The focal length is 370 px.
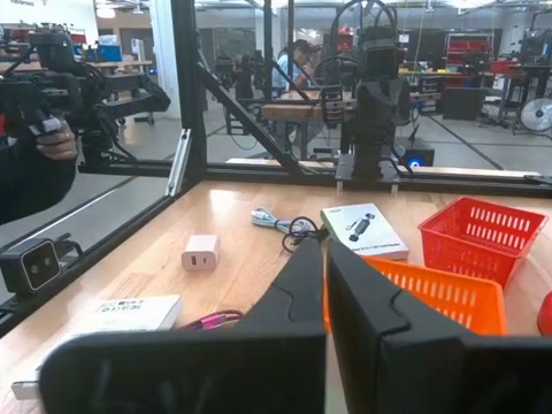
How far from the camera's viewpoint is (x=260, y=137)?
2.524 feet

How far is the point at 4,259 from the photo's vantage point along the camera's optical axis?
0.40m

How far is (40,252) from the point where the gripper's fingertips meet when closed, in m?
0.41

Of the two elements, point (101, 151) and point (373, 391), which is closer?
point (373, 391)

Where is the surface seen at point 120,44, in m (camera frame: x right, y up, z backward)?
(-1.751, 1.837, -4.307)

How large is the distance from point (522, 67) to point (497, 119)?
599mm

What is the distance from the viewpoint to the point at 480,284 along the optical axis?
33.7cm

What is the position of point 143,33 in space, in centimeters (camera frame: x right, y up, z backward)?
(-153.2, 200.6, -441.0)

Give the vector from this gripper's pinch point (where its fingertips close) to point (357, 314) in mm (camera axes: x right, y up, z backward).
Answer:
(0, -3, 35)

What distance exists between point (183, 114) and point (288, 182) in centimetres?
25.3

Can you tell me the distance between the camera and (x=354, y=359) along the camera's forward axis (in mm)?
77

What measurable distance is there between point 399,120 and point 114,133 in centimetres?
63.1

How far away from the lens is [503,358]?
0.117ft

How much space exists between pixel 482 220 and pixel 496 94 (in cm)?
455.7

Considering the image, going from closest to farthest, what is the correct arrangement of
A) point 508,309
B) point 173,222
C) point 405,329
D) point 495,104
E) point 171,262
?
point 405,329, point 508,309, point 171,262, point 173,222, point 495,104

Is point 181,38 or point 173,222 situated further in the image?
point 181,38

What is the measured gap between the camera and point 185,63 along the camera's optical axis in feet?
2.41

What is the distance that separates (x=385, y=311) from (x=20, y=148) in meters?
0.56

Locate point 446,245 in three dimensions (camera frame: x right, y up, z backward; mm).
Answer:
(200, -45, -429)

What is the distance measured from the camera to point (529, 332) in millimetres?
353

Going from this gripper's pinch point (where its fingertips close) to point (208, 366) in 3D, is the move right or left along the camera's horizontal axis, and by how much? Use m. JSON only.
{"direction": "left", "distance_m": 0.023}

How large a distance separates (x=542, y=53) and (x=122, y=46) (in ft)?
15.85

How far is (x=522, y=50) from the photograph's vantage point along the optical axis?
159.12 inches

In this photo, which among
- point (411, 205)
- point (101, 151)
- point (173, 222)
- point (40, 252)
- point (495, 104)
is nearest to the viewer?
point (40, 252)

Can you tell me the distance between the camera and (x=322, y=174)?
77.2 cm

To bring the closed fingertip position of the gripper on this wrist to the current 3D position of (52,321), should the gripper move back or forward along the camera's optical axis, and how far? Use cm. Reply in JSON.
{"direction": "forward", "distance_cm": 27.8}

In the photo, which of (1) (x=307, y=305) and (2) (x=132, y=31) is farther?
(2) (x=132, y=31)
